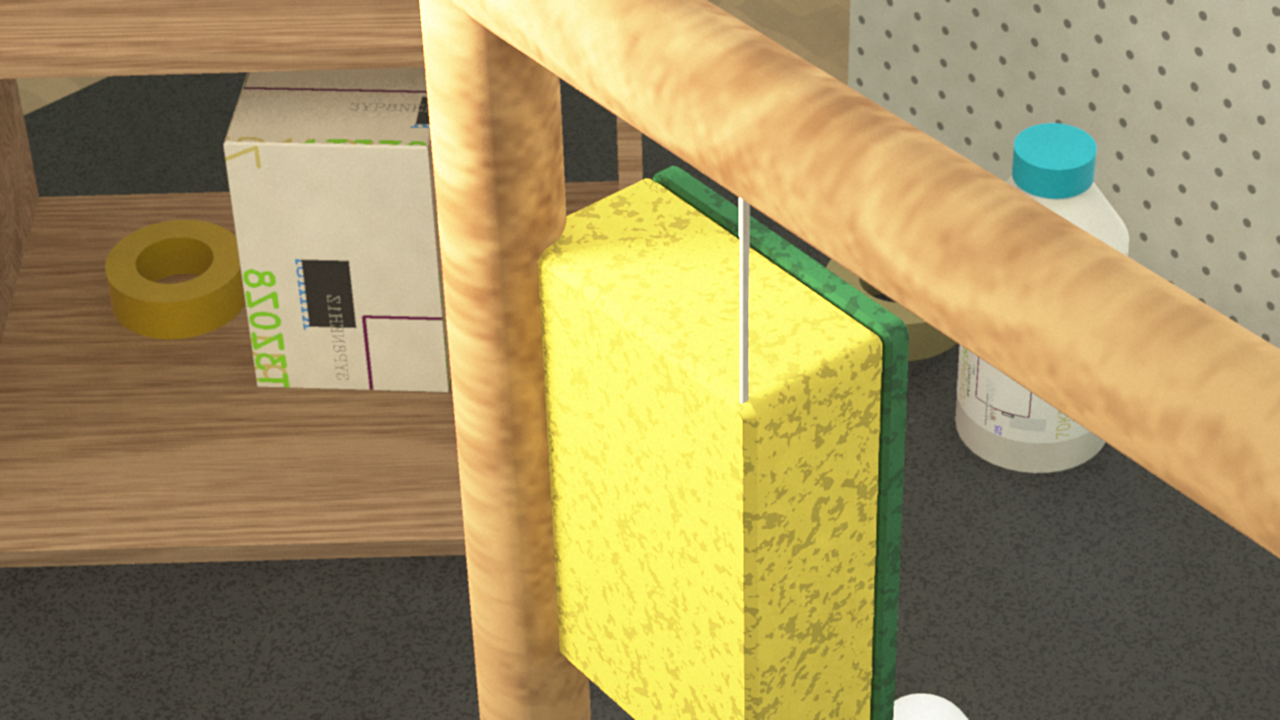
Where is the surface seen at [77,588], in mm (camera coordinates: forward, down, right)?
(1044, 85, -209)

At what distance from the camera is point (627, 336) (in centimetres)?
53.8

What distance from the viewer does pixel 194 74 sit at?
1315mm

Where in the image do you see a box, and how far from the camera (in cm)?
(339,229), 106.8 cm

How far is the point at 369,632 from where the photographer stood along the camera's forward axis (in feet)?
3.35

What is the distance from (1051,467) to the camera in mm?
1081

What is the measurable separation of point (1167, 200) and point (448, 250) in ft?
3.52

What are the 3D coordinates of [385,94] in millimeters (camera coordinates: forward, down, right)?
(1070, -101, -97)

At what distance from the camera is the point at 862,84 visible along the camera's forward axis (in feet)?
5.68

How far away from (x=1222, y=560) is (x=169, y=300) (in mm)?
428

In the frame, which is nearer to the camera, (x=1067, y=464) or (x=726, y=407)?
(x=726, y=407)

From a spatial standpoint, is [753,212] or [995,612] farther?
[753,212]

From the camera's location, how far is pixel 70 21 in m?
0.93

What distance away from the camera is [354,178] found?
1053mm

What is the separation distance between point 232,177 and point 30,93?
4.940 ft

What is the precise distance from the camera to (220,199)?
1223 mm

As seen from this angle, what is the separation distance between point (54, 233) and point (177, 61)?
31.0 centimetres

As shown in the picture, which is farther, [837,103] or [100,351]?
[100,351]
